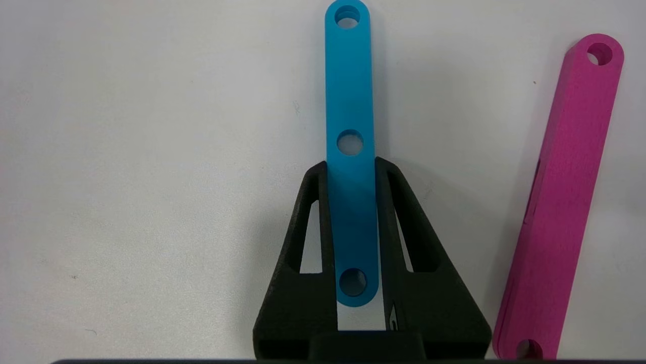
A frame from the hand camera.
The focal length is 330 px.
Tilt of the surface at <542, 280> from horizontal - 2°
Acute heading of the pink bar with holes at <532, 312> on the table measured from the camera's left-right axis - 72°
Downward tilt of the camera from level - 82°
